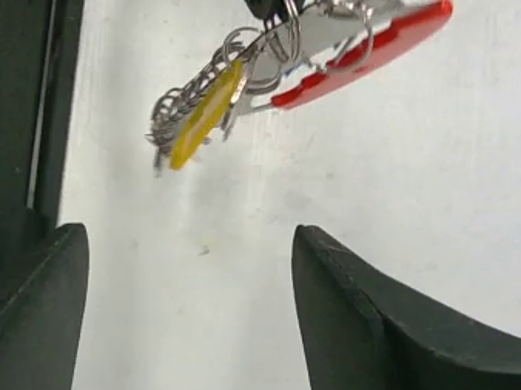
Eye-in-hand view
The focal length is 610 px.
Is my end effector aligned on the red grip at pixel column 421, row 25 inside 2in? no
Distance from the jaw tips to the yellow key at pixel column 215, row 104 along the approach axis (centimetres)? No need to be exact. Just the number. 5
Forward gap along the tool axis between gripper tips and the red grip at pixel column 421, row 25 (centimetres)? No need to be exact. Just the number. 7
